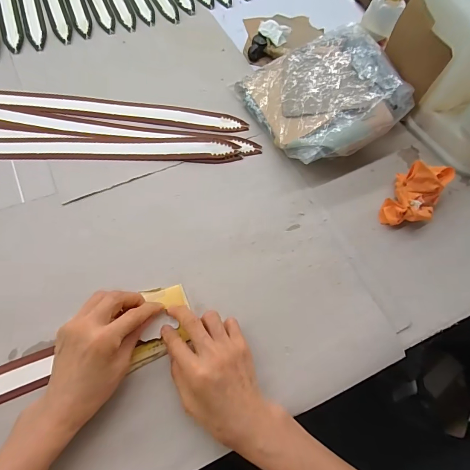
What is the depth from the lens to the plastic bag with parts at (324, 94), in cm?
49.9
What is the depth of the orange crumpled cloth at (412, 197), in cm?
42.7
